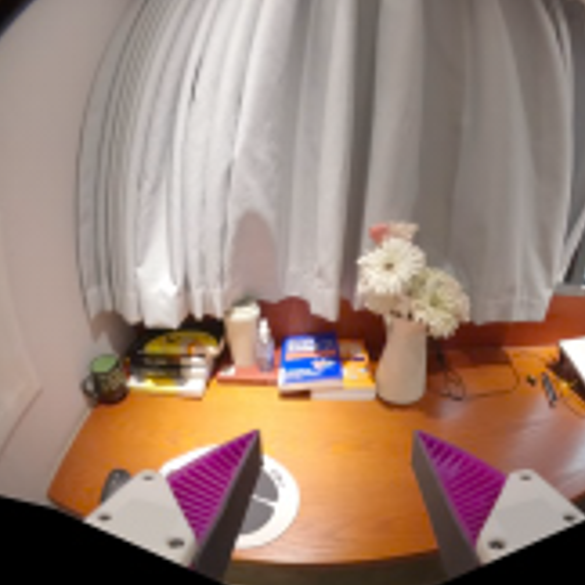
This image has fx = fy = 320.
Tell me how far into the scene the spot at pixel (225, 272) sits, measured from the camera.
660 millimetres
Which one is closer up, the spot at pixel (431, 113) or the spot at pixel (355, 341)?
The spot at pixel (431, 113)
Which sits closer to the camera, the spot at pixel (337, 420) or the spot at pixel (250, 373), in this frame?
The spot at pixel (337, 420)
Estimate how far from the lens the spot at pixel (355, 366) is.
754 millimetres
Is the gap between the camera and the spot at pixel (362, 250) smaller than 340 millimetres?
No
